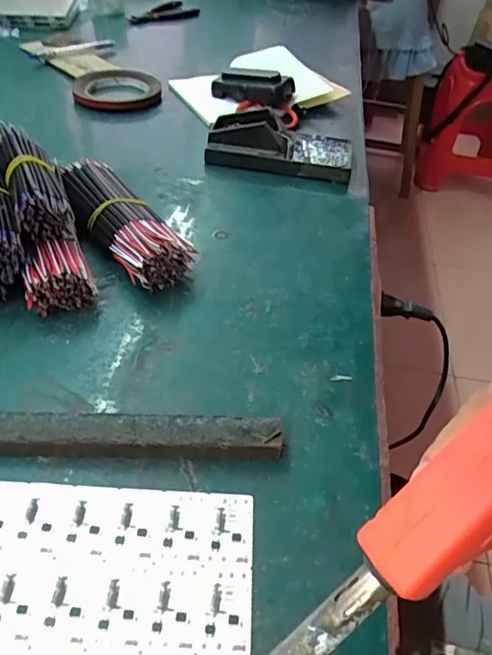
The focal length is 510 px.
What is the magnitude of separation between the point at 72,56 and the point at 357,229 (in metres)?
0.620

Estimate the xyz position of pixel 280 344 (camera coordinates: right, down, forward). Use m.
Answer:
(0.026, 0.013, 0.383)

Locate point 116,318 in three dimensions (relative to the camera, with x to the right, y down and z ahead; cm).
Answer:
(-10.0, -0.7, 39.9)

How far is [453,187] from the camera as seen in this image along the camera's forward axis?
214.5cm

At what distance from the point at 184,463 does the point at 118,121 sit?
1.760ft

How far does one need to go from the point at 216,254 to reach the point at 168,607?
0.288 m

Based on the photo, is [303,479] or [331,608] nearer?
[331,608]

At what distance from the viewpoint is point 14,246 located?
0.370 metres

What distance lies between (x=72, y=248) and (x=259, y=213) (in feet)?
0.643

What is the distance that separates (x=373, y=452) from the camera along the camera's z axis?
0.323 m

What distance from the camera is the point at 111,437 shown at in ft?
0.994

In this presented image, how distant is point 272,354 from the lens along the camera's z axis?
0.375 metres

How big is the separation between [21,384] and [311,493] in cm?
20.5

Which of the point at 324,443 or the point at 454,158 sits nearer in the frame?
the point at 324,443

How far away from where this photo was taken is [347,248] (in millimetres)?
472

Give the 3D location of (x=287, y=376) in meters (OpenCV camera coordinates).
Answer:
(0.029, 0.034, 0.364)

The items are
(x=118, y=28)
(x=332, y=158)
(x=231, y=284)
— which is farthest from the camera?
(x=118, y=28)

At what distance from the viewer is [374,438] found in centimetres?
33.0

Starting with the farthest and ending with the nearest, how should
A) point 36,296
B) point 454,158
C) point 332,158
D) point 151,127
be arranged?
1. point 454,158
2. point 151,127
3. point 332,158
4. point 36,296

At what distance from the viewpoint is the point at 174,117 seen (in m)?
0.677

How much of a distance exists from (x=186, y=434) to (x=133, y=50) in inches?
42.51

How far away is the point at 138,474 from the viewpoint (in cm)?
30.5
